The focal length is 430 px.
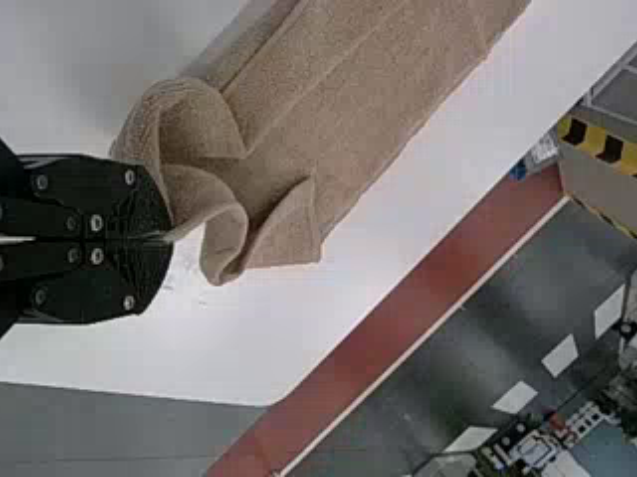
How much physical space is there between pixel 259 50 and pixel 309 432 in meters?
3.100

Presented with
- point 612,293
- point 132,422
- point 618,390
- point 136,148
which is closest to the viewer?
point 136,148

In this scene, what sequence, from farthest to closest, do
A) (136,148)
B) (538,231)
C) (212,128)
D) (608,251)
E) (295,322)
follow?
1. (608,251)
2. (538,231)
3. (295,322)
4. (212,128)
5. (136,148)

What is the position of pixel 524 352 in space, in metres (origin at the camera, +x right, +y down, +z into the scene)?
(2.415, 1.344, 5.065)

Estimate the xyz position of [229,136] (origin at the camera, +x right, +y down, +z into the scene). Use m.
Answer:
(-0.064, -0.074, 0.310)

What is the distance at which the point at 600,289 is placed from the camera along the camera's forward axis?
5.129m

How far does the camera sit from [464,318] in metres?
3.303

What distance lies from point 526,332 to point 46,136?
505.3 centimetres

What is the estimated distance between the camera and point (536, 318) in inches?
175.40

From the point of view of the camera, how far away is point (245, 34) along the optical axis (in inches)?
11.48

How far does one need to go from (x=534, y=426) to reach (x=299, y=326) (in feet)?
33.521

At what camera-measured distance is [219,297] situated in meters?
0.442

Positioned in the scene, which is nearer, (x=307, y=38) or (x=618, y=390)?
(x=307, y=38)

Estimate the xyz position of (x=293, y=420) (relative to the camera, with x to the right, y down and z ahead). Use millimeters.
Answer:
(-161, 1161, 2751)

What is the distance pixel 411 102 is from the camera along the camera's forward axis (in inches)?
16.17

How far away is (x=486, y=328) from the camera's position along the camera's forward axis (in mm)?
3749

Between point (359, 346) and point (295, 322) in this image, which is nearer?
point (295, 322)

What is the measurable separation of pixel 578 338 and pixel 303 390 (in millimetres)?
5403

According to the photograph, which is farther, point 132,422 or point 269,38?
point 132,422

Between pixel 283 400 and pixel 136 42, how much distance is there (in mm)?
2501

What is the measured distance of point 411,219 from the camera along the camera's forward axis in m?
0.538

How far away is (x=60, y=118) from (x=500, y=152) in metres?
0.486

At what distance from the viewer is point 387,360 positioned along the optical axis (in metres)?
2.980
